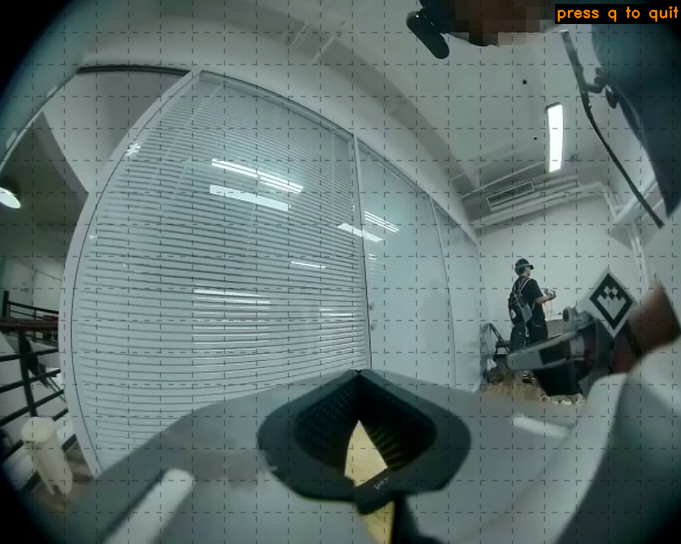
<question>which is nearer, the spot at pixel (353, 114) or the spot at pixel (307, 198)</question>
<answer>the spot at pixel (307, 198)</answer>
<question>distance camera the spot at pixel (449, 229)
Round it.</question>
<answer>approx. 197 cm</answer>
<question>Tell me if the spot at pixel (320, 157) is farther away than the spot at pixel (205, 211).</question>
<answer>yes</answer>
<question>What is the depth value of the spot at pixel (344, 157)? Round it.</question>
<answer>approx. 100 cm</answer>
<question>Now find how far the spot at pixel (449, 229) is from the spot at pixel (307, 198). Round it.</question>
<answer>approx. 196 cm</answer>
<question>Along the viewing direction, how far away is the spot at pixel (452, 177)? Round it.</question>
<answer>approx. 263 cm</answer>
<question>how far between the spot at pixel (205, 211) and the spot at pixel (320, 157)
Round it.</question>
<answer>approx. 66 cm</answer>
